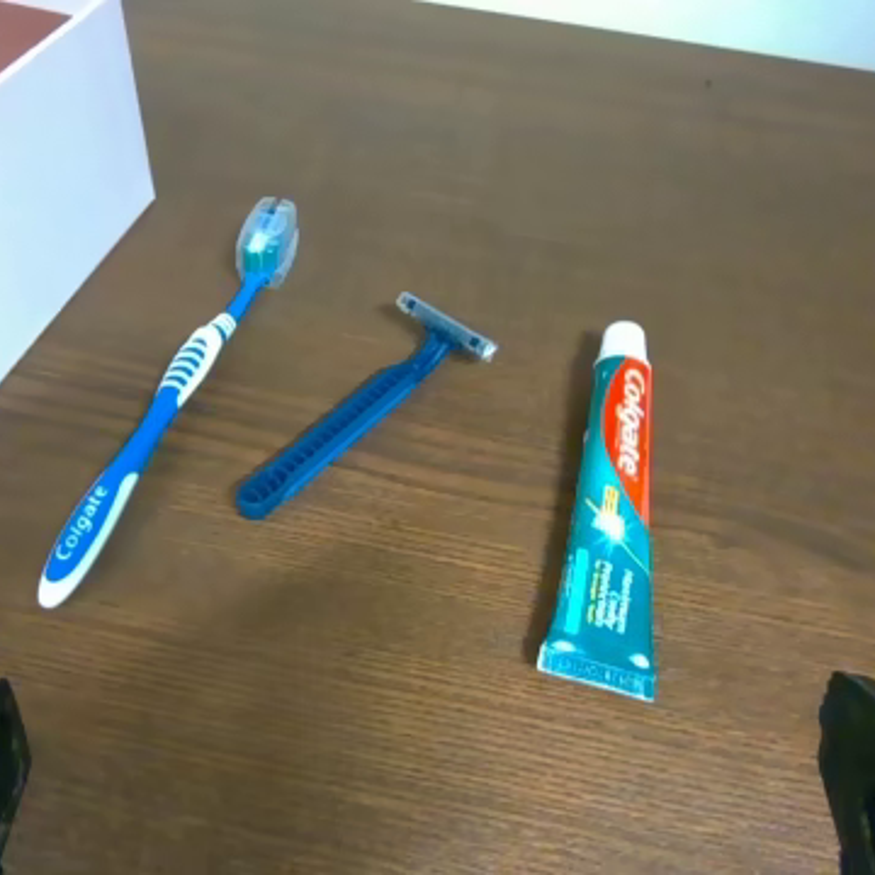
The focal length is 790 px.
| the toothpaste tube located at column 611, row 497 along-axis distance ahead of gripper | 15 cm |
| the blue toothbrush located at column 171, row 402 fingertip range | 21 cm |
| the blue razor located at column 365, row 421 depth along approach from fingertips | 19 cm |
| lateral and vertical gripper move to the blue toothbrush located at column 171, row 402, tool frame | left: 8 cm, down: 3 cm |
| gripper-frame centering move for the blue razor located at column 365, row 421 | left: 1 cm, down: 4 cm |
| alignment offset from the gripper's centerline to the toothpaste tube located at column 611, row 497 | right: 7 cm, down: 5 cm |
